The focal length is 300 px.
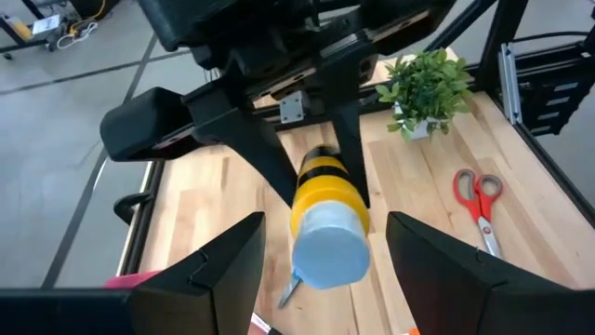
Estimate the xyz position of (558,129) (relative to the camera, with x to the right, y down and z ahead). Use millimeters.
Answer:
(637, -100, 735)

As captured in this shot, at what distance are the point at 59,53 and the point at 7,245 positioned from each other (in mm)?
2601

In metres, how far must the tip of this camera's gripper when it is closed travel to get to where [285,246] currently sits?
0.414

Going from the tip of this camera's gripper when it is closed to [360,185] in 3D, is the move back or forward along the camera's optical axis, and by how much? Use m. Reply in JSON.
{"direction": "forward", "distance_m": 0.045}

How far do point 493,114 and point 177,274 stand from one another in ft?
2.269

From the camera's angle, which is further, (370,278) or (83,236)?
(83,236)

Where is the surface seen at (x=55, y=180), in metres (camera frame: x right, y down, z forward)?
(-1.698, 0.066, 2.064)

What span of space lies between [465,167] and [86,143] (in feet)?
8.432

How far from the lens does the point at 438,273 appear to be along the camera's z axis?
0.074 m

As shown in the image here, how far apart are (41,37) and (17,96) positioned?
41.43 inches

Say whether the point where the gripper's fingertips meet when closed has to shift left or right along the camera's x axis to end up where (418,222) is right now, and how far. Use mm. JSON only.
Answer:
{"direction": "right", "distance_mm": 28}

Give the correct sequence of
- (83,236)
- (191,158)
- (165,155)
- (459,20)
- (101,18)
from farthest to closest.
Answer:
(101,18)
(83,236)
(191,158)
(459,20)
(165,155)

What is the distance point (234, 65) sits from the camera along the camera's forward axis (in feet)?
0.480

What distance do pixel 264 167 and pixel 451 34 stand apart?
20.94 inches

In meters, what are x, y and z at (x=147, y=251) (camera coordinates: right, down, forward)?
(-0.280, 0.149, 0.548)

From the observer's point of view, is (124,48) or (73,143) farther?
(124,48)

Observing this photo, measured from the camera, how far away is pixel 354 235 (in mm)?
102

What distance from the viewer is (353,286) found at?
447 mm

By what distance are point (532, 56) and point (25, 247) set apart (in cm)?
246.6

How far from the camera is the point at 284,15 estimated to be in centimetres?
13.5

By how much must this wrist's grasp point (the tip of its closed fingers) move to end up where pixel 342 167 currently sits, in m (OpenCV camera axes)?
(0.012, -0.020, 0.044)

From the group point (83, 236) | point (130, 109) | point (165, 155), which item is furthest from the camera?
point (83, 236)

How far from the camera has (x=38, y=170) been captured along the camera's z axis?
7.064 ft

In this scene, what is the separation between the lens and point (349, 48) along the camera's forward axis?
0.137m

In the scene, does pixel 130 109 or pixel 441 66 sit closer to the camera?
pixel 130 109

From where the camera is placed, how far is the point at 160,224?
58.1 cm

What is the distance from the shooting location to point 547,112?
0.692 m
